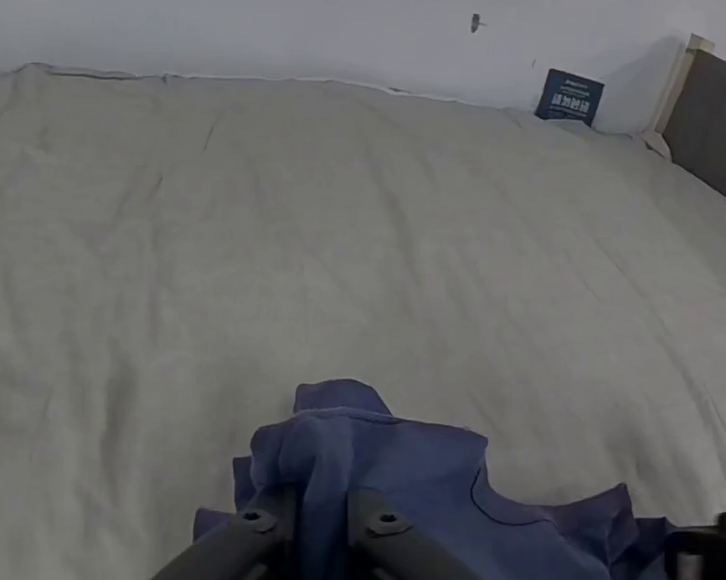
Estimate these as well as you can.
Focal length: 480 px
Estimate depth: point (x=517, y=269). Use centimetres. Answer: ~50.8cm
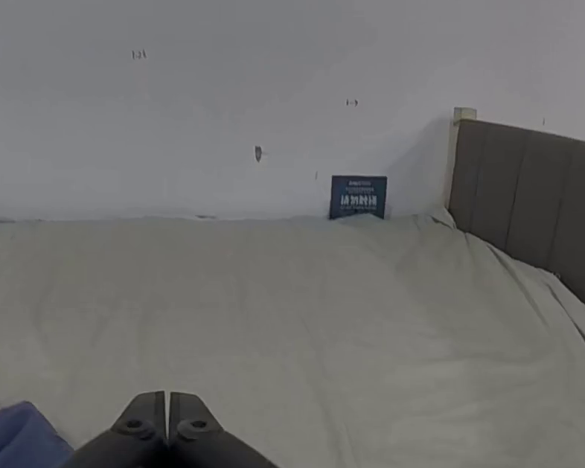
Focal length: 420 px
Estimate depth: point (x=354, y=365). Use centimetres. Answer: ~54.6cm
